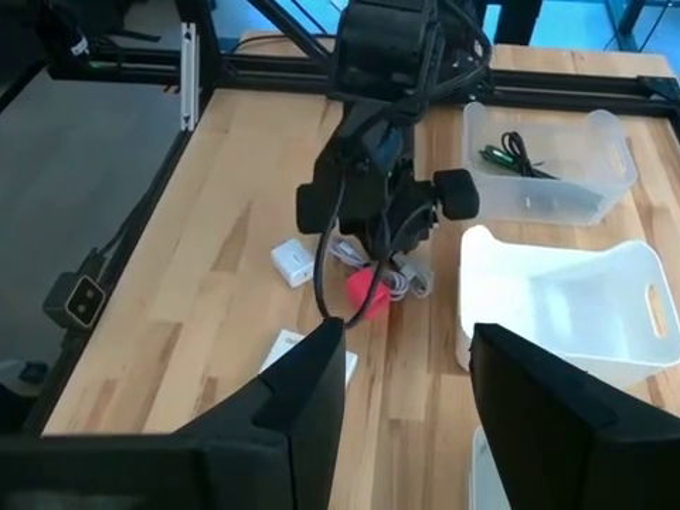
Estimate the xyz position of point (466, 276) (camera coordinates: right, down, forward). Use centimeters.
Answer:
(14.3, 2.5, 50.8)

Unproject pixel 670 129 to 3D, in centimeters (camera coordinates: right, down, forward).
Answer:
(50.4, -19.1, 66.1)

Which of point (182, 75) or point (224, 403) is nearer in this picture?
point (224, 403)

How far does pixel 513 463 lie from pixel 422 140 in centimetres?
63.0

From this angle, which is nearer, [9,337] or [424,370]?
[424,370]

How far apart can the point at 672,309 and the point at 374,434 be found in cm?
29.5

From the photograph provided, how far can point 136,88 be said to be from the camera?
2255 millimetres

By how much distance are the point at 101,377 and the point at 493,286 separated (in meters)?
0.422

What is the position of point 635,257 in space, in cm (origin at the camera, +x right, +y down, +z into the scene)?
(30.0, 0.2, 44.3)

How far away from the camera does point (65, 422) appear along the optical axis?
1.460 feet

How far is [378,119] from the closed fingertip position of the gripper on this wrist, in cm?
24.7

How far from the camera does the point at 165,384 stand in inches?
18.22

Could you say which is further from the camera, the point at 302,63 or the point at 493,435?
the point at 302,63

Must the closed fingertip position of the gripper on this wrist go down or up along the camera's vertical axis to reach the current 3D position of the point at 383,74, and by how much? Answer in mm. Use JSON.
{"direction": "up", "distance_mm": 151}

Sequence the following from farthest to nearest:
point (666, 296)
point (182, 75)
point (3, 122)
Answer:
point (3, 122) > point (182, 75) > point (666, 296)

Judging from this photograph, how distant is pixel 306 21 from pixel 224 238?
357 millimetres

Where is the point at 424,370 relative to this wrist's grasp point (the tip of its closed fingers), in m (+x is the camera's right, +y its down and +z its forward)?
(0.068, 0.098, 0.349)

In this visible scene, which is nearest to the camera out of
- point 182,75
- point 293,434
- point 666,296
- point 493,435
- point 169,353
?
point 293,434

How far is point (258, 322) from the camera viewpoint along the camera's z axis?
1.640 feet

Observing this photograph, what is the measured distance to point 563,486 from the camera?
62 mm

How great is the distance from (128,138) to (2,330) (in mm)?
927

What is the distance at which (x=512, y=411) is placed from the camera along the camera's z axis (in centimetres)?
7.8

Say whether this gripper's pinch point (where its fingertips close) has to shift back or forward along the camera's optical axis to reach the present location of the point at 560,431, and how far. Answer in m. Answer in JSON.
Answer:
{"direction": "back", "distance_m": 0.046}

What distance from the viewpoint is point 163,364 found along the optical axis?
47.5cm

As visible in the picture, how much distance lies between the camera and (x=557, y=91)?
70.9 cm

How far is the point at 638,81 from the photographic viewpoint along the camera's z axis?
0.705 m

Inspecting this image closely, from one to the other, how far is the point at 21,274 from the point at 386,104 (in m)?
1.709
